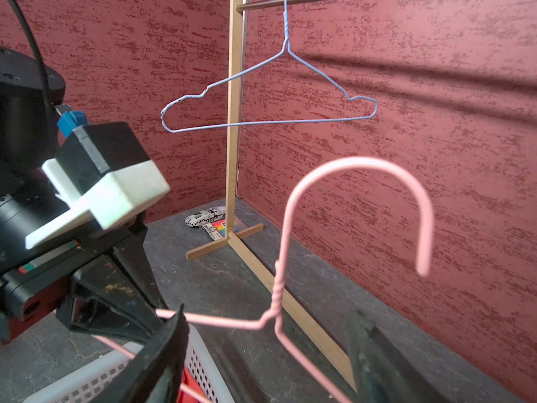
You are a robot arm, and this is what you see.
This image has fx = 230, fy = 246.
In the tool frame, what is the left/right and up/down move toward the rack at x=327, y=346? It's 12.4 cm right and 36.2 cm down in the gripper's frame.
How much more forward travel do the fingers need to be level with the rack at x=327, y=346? Still 21.9 cm.
